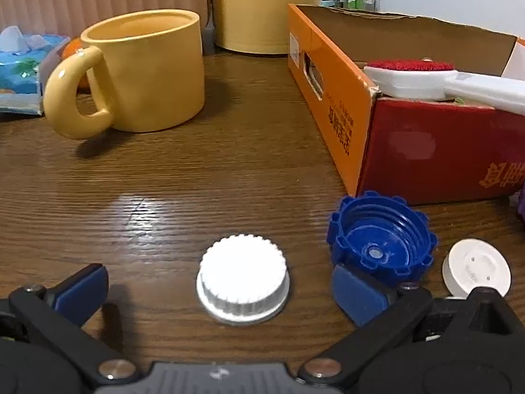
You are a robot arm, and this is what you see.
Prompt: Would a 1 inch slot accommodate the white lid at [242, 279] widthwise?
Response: No

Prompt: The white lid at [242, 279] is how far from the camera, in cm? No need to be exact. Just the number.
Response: 14

